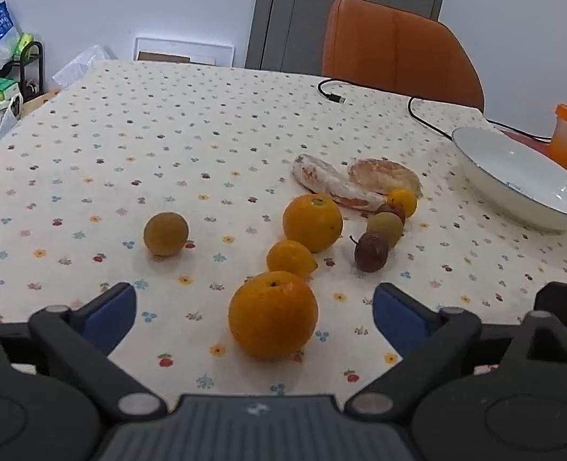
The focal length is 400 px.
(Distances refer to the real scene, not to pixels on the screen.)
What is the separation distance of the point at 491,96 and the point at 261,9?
3.452 ft

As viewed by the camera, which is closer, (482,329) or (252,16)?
(482,329)

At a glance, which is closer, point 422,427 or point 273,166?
point 422,427

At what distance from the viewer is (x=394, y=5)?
5.310 feet

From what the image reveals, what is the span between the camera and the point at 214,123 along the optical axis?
0.407 meters

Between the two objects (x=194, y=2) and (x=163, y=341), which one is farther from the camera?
(x=194, y=2)

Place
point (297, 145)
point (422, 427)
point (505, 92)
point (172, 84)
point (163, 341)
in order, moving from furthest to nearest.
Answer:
1. point (505, 92)
2. point (172, 84)
3. point (297, 145)
4. point (163, 341)
5. point (422, 427)

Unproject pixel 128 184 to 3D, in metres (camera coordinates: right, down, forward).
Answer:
(-0.116, -0.033, 0.282)

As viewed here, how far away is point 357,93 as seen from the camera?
0.608m

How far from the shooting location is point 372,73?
0.761 meters

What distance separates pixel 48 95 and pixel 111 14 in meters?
0.474

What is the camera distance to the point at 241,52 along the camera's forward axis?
170.4cm

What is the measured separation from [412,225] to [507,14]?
4.617 feet

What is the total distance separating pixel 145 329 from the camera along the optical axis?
18.6 cm

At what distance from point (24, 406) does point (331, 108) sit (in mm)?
511

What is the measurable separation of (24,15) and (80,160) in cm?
179.3

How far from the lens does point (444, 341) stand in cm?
8.5

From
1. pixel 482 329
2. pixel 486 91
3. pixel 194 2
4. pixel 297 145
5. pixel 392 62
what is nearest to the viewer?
pixel 482 329

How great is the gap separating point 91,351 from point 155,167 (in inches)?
10.03

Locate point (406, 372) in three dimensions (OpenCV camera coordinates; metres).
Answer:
(0.024, 0.029, 0.073)

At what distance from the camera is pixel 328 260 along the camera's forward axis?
0.260 meters

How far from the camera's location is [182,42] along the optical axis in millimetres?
1607

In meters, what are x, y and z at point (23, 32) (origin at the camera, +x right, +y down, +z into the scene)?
(-1.244, -0.931, 1.441)
